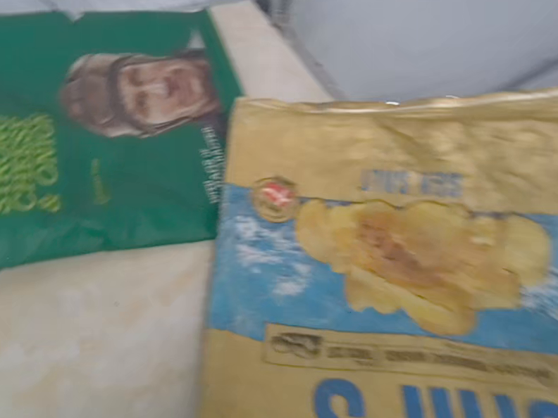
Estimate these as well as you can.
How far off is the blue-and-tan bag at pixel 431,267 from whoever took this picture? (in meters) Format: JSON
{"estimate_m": 0.266}
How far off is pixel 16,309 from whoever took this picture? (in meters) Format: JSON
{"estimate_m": 0.215}
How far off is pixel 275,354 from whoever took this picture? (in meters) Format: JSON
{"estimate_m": 0.226}
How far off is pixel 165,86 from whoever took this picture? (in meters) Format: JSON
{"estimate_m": 0.303}
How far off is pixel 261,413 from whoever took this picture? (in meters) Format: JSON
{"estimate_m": 0.206}
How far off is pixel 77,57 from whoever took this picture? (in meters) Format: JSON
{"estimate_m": 0.294}
